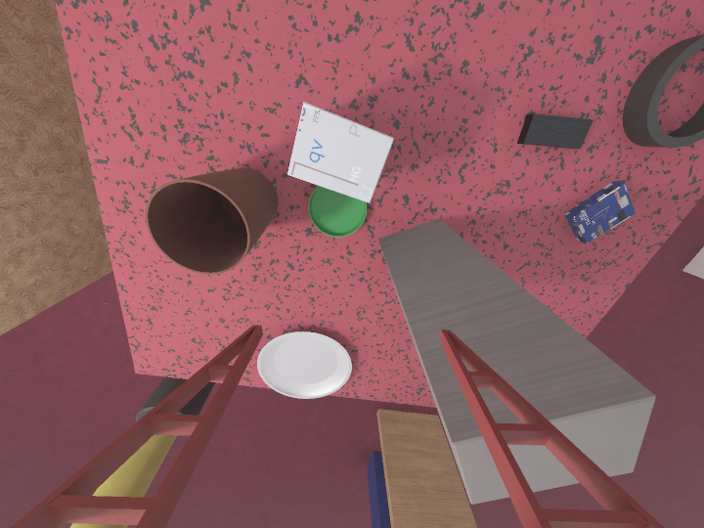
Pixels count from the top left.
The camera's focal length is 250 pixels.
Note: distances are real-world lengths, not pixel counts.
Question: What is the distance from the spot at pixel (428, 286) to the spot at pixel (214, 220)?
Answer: roughly 23 centimeters

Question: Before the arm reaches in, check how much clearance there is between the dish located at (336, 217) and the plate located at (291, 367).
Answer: roughly 15 centimeters

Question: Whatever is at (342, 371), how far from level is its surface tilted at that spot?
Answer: roughly 31 deg

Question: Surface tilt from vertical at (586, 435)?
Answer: roughly 90 deg

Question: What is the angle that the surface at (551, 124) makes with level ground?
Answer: roughly 0 deg

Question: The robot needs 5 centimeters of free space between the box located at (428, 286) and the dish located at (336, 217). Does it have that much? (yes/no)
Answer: no

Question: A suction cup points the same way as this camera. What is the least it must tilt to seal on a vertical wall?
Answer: roughly 64 deg

